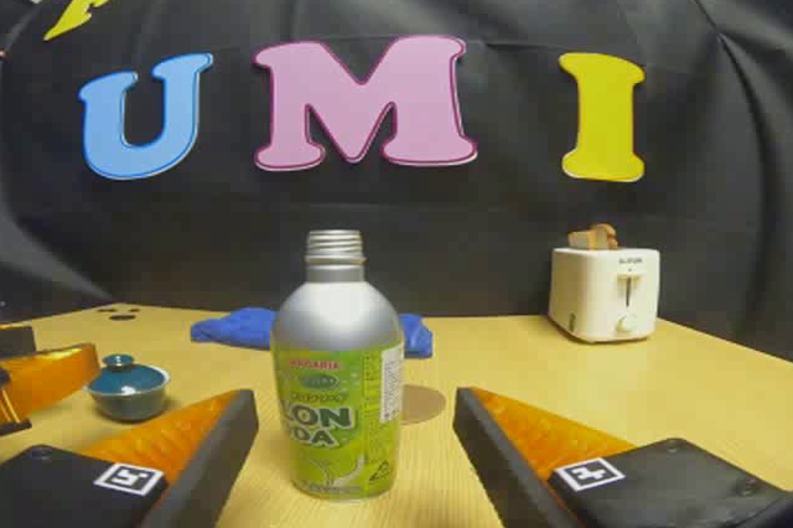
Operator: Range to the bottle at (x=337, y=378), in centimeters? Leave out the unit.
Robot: 16.6
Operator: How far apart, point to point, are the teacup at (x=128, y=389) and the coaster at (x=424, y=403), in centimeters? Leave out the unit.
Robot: 26.8
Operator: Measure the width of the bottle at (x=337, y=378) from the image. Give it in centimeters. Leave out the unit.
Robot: 6.2
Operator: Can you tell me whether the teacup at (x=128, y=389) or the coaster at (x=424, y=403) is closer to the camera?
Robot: teacup
